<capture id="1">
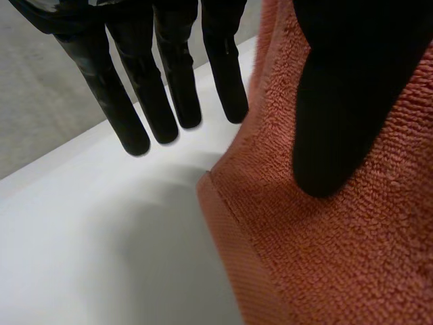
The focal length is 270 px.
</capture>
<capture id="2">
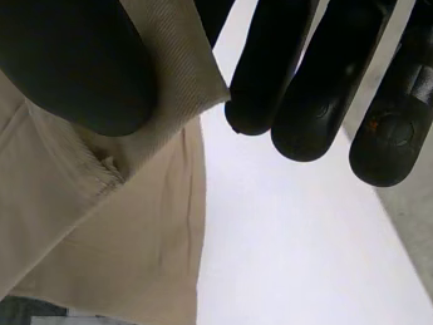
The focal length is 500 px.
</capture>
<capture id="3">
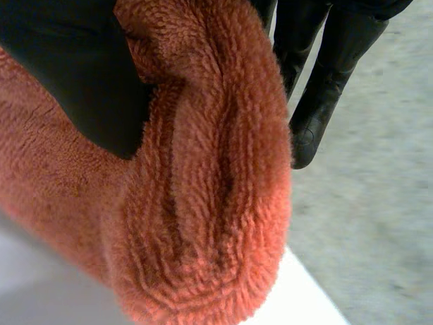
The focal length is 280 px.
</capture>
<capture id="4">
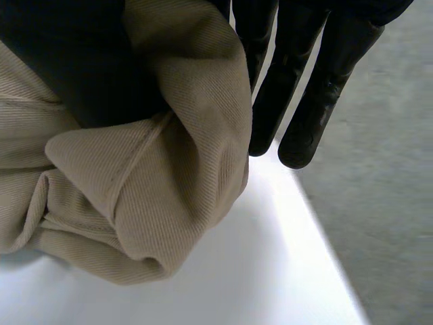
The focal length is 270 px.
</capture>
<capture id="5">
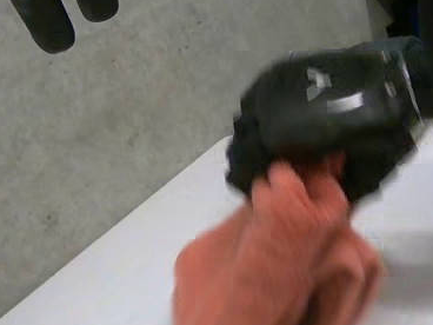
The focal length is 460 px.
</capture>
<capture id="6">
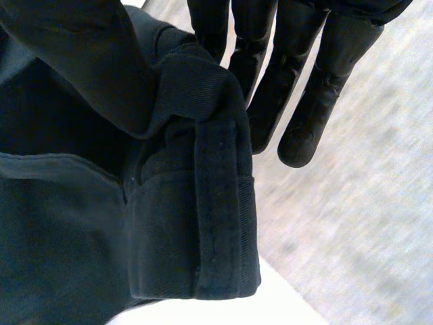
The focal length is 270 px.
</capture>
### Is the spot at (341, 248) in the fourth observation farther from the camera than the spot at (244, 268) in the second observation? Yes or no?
yes

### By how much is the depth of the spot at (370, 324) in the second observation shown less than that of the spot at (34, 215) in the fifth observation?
6.3 inches

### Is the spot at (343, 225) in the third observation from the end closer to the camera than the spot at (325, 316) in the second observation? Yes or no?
no

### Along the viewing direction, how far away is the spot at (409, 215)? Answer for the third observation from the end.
about 21.8 inches

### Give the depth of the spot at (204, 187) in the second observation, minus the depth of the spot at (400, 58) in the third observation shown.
-3.3 inches

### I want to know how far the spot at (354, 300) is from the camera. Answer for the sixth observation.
about 21.7 inches

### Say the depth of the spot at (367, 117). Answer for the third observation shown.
about 20.9 inches

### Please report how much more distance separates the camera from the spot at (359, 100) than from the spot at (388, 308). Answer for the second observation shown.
about 4.2 inches

